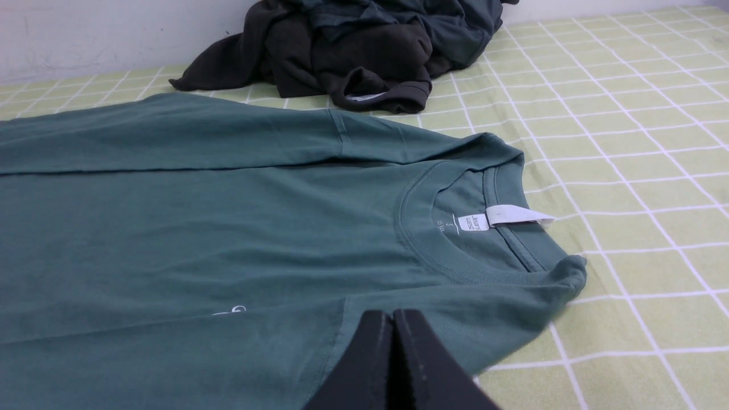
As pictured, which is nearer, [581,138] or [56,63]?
[581,138]

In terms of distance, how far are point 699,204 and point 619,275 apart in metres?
0.103

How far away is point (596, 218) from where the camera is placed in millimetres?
366

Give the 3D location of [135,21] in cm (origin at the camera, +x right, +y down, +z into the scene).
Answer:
(-32.7, -26.4, 71.0)

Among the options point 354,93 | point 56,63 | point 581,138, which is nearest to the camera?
point 581,138

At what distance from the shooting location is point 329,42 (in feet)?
1.885

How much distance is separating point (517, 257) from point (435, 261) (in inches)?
2.09

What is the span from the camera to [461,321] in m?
0.298

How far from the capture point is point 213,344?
300mm

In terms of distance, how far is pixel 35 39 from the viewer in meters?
0.720

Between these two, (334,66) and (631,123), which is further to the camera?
(334,66)

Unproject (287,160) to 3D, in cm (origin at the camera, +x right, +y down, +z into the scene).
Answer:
(-7.8, -4.8, 45.6)

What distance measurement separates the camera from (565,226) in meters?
0.363

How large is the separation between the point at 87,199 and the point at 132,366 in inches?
8.06

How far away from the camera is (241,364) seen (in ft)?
0.941

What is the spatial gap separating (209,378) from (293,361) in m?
0.046

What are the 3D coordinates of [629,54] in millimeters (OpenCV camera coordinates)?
(293, -185, 600)

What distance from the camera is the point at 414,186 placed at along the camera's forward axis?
0.413m

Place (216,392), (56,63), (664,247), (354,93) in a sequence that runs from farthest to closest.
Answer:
(56,63) > (354,93) > (664,247) > (216,392)

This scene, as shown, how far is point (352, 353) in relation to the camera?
93mm

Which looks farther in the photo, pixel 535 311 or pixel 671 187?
pixel 671 187

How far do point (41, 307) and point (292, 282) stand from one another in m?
0.166

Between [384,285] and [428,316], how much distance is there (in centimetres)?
3.8
